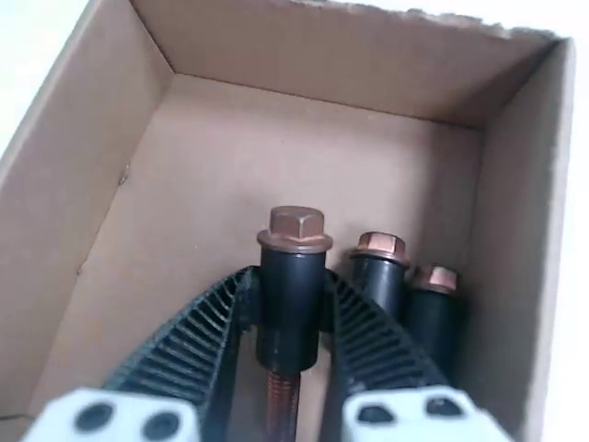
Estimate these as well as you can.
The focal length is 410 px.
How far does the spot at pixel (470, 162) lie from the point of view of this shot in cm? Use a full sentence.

The scene depth at the spot at pixel (470, 162) is 16.2 cm.

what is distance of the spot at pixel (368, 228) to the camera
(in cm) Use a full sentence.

The z-distance from the camera to the spot at pixel (368, 228) is 15.8 cm.

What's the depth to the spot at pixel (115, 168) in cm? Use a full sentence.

Looking through the camera, the spot at pixel (115, 168) is about 16.9 cm away.

